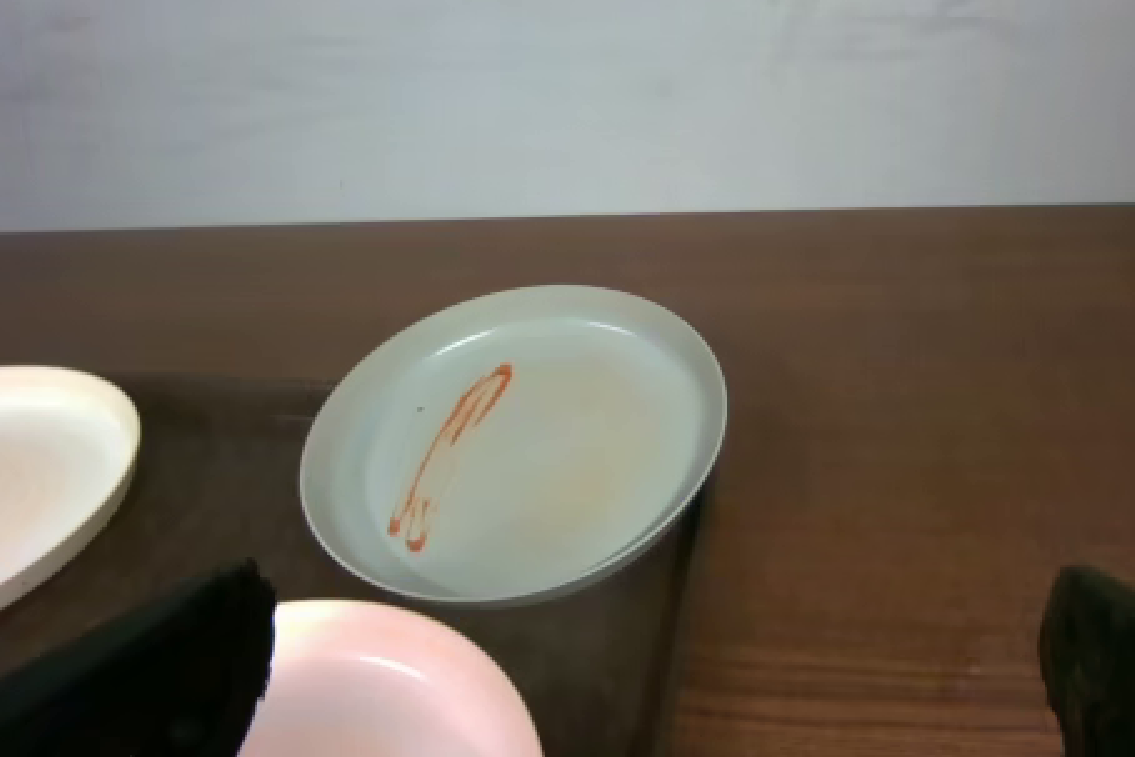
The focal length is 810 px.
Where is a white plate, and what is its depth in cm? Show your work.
Location: (513, 445)
Endpoints: (302, 499), (724, 393)
Apparent span = √((724 - 302)² + (499 - 393)²) = 435 px
Physical span ≈ 19.0 cm
Distance = focal length × physical span / apparent span = 810 × 19.0 / 435 = 35.4 cm
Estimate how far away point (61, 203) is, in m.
0.693
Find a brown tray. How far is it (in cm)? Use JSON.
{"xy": [578, 645], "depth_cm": 28.9}
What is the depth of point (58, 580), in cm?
34.0
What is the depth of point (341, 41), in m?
0.590
